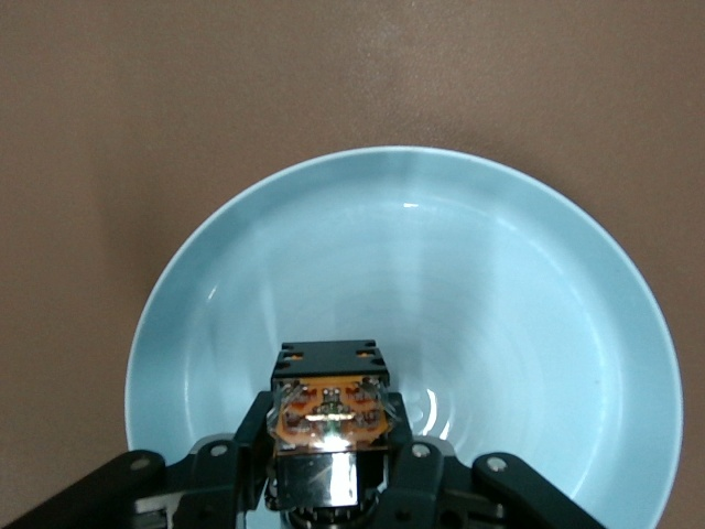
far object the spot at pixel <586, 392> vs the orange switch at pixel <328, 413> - The spot at pixel <586, 392>
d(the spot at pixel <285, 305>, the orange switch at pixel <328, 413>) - 47 mm
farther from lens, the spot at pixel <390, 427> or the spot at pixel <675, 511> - The spot at pixel <675, 511>
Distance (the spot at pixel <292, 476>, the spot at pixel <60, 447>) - 117 mm
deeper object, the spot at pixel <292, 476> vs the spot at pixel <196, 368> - The spot at pixel <196, 368>
